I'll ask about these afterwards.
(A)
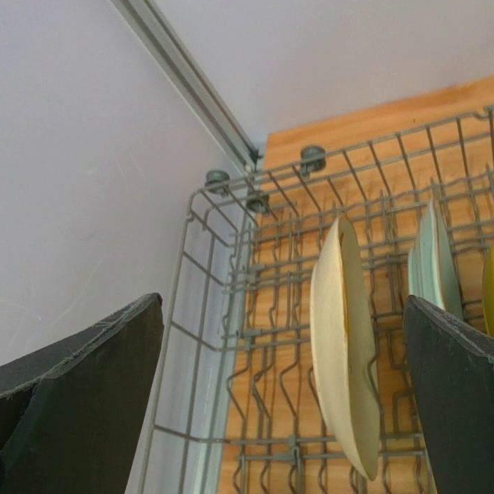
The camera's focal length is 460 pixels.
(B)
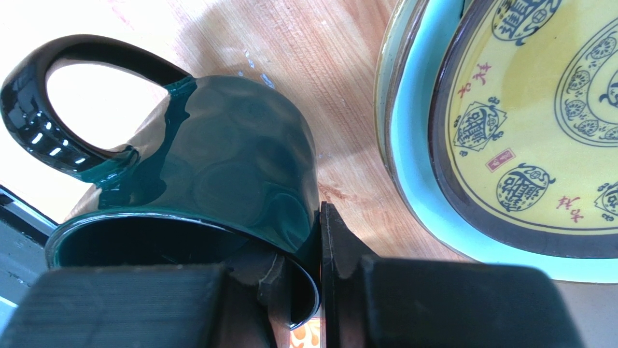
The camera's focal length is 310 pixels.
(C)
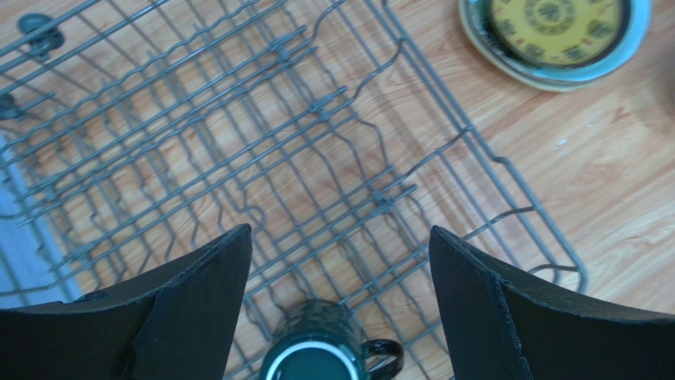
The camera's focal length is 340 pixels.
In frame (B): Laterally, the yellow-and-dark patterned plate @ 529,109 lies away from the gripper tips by 8.6 cm to the right.
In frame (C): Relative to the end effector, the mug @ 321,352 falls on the left.
